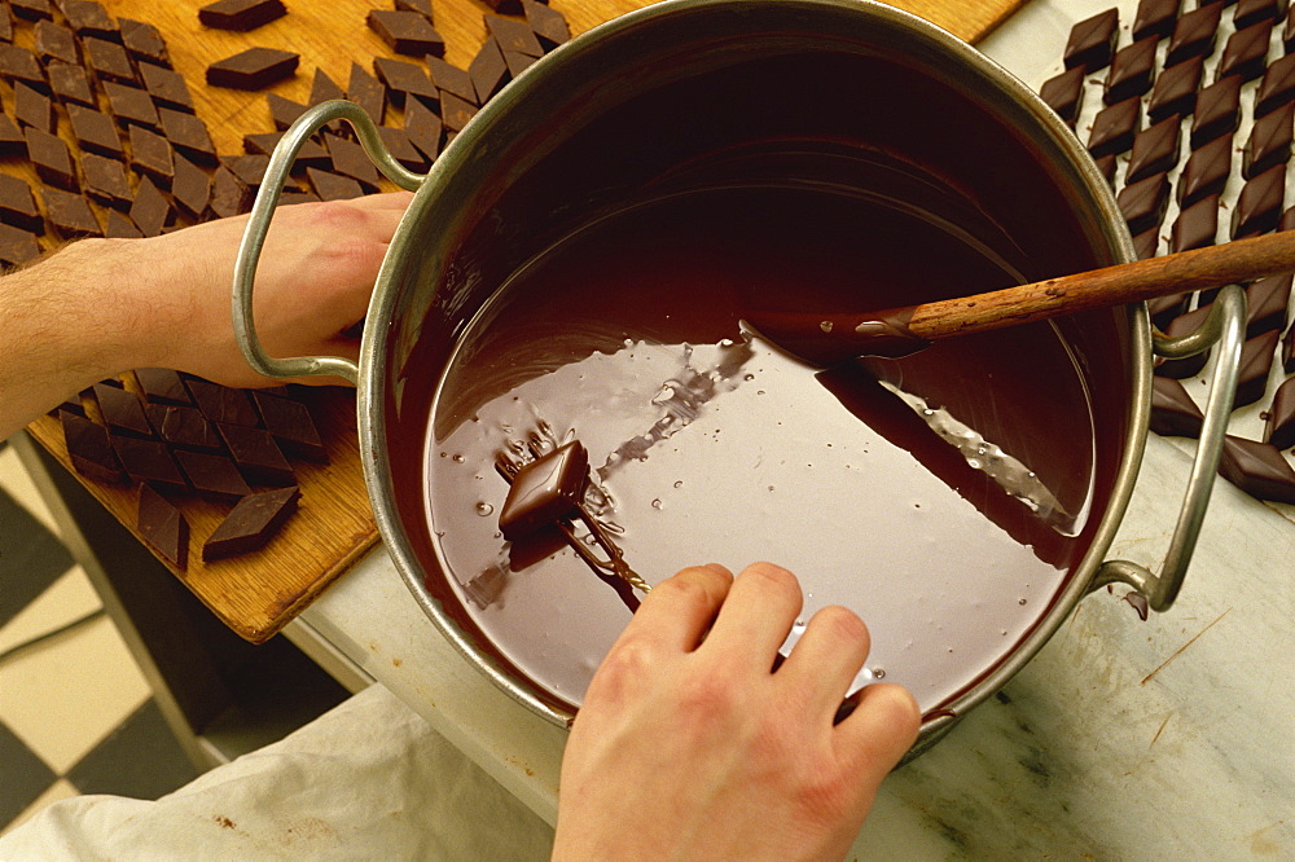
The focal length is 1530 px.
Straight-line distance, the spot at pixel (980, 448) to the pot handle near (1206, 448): 6.3 inches.
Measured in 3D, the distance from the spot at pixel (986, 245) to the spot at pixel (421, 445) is 10.5 inches.
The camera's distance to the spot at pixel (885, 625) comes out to 23.2 inches.
